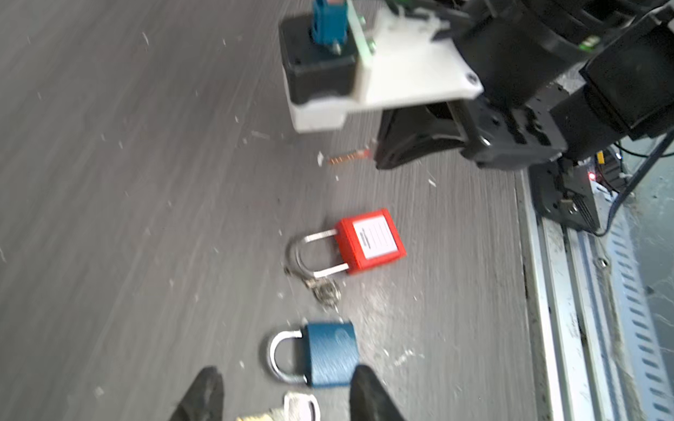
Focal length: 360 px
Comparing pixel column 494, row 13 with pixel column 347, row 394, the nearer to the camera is pixel column 494, row 13.
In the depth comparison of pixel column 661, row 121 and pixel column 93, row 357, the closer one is pixel column 93, row 357.
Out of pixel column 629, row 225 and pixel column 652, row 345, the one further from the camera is pixel column 629, row 225.
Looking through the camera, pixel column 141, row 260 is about 9.2 inches away.
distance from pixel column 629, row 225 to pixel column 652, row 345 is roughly 4.9 inches
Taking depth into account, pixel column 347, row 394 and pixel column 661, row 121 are 13.8 inches apart.
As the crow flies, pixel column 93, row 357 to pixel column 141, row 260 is 2.3 inches.
